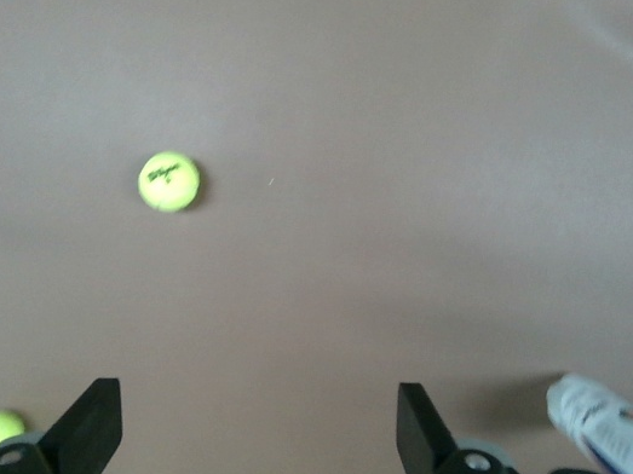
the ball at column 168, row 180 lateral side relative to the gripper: Left
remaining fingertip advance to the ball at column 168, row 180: 0.38 meters
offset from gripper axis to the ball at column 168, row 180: Left 0.13 meters and up 0.09 meters
